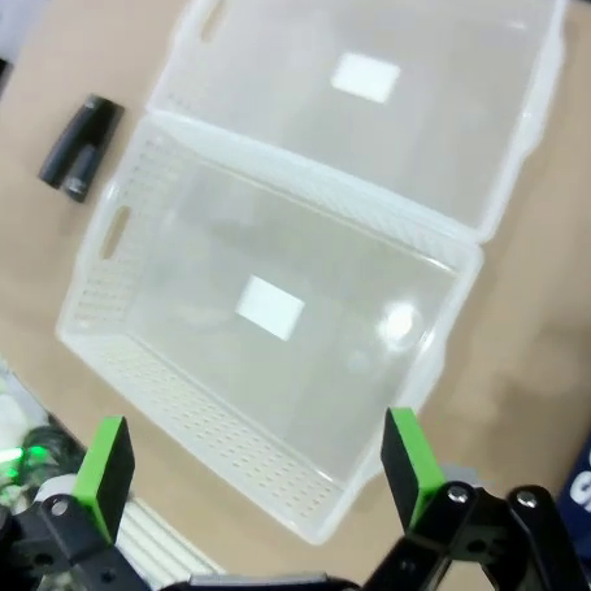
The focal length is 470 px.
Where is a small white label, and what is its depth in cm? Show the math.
Pixel: (265, 304)
Edges: (259, 325), (280, 289)
Apparent span = sqrt((280 - 259)**2 + (325 - 289)**2) = 42 px
Physical span ~ 3.4 cm
Distance from the camera = focal length * physical span / apparent span = 470 * 3.4 / 42 = 38.0 cm
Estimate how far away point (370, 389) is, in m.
0.339
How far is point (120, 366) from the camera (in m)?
0.392
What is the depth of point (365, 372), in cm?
34.2
